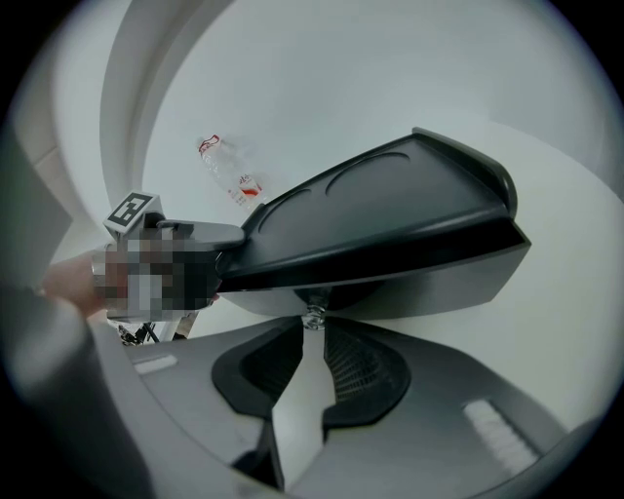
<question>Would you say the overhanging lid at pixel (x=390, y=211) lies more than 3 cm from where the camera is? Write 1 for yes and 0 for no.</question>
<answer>1</answer>
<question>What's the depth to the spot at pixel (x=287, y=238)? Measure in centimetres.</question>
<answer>Depth: 12.4 cm.</answer>
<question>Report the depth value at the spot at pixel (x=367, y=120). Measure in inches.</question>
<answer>10.3 in from the camera.</answer>
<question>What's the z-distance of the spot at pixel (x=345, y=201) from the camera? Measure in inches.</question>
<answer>The spot at pixel (x=345, y=201) sits about 4.5 in away.</answer>
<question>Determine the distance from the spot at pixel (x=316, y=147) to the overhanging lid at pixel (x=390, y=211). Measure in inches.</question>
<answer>Somewhere around 13.4 in.</answer>
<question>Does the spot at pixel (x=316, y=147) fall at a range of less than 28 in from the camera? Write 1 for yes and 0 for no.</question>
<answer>1</answer>
